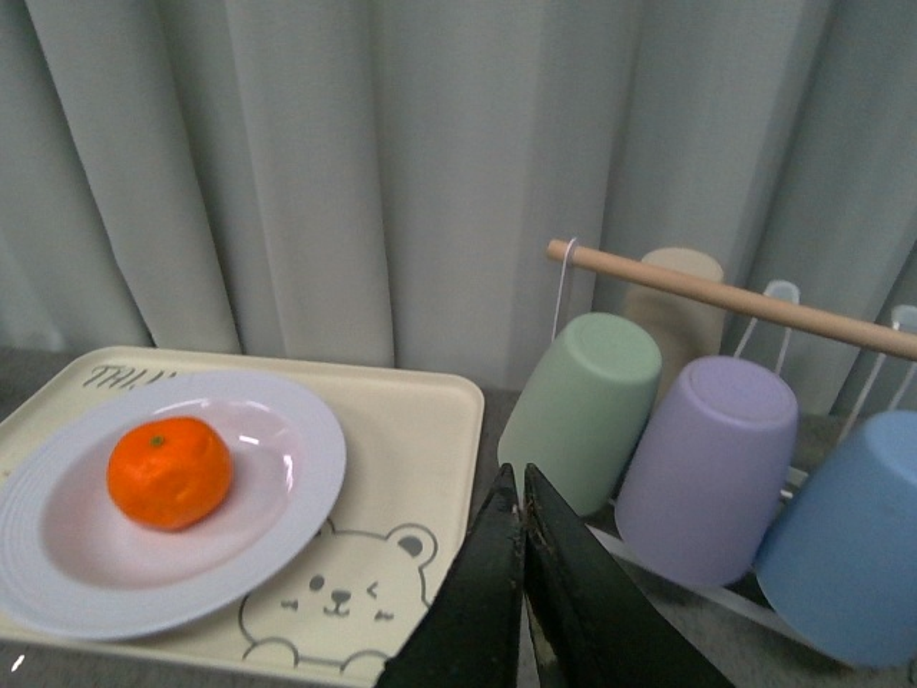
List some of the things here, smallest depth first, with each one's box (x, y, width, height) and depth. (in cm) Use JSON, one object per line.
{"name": "blue cup", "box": [755, 411, 162, 257], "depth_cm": 25.1}
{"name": "purple cup", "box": [615, 355, 183, 231], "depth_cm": 26.9}
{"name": "green cup", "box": [497, 312, 165, 204], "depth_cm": 29.5}
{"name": "cup drying rack", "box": [546, 238, 371, 408], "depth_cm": 30.9}
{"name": "pink plate", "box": [0, 371, 345, 268], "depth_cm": 34.0}
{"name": "cream tray", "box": [0, 347, 484, 340], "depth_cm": 34.6}
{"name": "beige cup", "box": [622, 247, 103, 156], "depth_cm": 36.2}
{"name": "gray curtain", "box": [0, 0, 917, 388], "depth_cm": 43.9}

